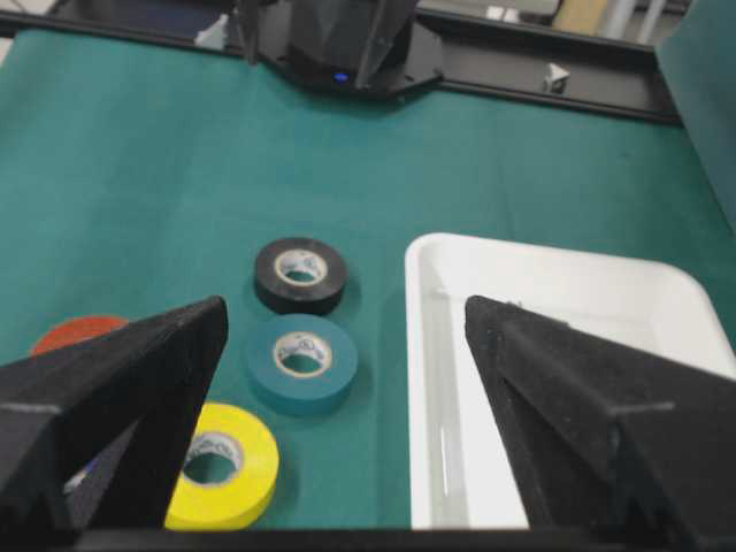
<question>Under 8.4 inches from the camera, the surface at column 99, row 269?</question>
<answer>No</answer>
<question>Which sits in front relative to the camera, the surface at column 261, row 407 or the surface at column 643, row 288?</question>
<answer>The surface at column 261, row 407</answer>
<question>Am I right that the surface at column 489, row 138 is closer to the camera than the surface at column 266, row 488, or not?</question>
<answer>No</answer>
<question>What distance separates the surface at column 619, row 131 from the camera?</question>
<answer>30.6 inches</answer>
<question>Compute the depth of the surface at column 406, row 228 in camera coordinates.</question>
<answer>23.5 inches</answer>
